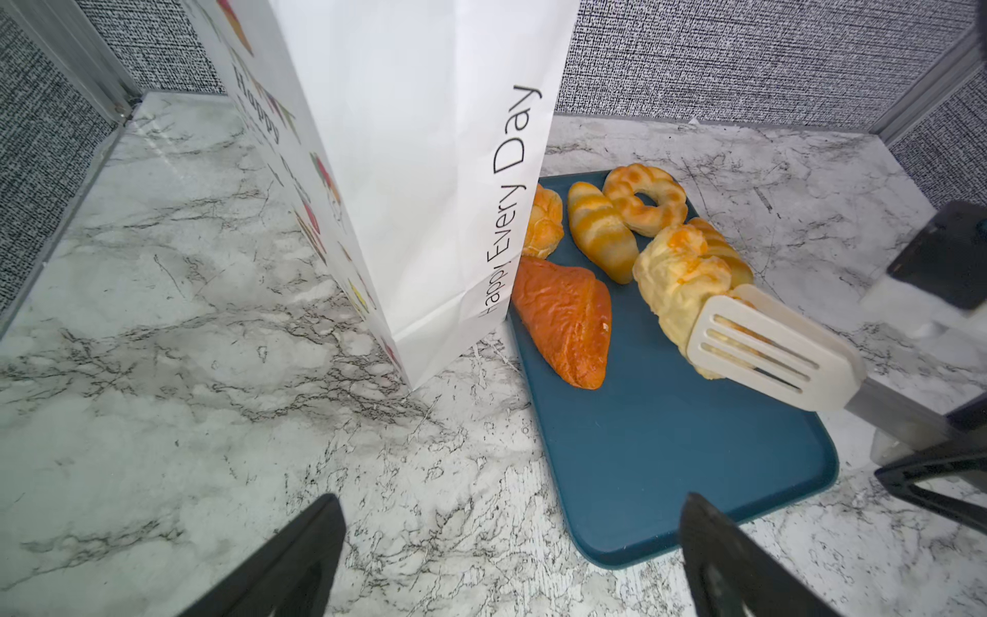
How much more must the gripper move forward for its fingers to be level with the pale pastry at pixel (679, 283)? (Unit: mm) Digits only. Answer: 172
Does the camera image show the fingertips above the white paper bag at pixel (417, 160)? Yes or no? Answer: no
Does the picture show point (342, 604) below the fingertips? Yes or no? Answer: yes
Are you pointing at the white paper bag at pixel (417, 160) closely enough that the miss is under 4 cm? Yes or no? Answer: no
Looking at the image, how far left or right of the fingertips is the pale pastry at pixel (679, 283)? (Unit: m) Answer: 0.128 right
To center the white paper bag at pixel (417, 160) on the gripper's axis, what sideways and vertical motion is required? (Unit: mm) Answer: 33 left, 79 up
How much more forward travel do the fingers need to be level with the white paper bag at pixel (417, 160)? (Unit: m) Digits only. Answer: 0.083
